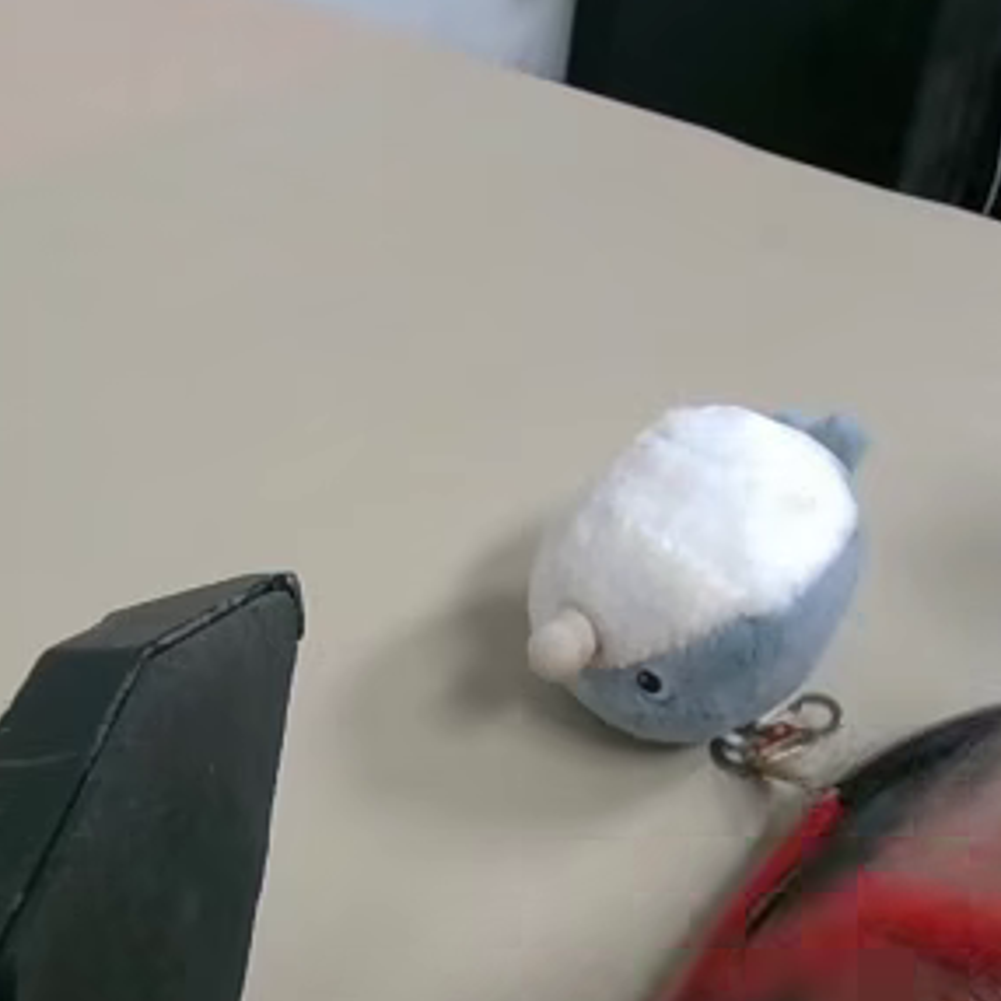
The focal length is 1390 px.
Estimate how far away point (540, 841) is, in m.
0.273
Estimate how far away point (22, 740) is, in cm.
7.2
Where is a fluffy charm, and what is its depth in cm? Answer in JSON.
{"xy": [698, 575], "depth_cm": 27.8}
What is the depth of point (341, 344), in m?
0.416
